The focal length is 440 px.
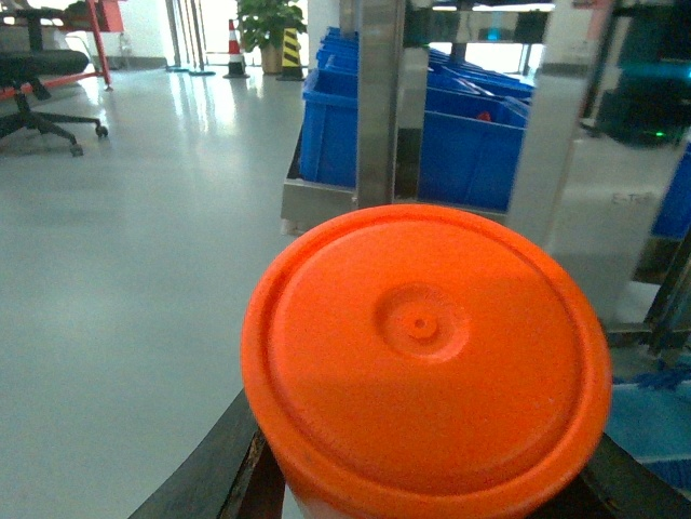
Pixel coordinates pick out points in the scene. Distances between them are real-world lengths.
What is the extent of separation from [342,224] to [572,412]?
44mm

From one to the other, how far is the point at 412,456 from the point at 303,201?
743 mm

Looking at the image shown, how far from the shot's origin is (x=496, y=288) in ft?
0.21

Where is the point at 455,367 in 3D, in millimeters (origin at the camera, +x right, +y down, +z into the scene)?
(15, 14, 63)

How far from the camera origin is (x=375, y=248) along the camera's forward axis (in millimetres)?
67

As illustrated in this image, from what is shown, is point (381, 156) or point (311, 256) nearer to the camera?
point (311, 256)

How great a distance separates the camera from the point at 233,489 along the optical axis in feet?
0.20

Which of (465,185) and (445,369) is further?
(465,185)

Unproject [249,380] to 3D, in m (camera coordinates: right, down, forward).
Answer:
(-0.015, 0.016, 0.063)

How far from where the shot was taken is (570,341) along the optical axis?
0.209ft

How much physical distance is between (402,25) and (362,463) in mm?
623

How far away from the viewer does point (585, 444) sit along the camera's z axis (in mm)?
60

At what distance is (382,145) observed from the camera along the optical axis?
685mm

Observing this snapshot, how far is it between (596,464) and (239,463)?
5.4cm

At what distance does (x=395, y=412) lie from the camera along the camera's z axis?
0.06 meters

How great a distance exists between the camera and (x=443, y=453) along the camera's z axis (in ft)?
0.20

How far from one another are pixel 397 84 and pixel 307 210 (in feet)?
0.93

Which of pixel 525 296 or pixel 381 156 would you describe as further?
pixel 381 156

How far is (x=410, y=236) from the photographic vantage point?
6.8cm

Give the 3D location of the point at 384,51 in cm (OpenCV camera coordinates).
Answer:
(4.3, -31.4, 62.6)

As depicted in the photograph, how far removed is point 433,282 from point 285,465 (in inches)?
1.32
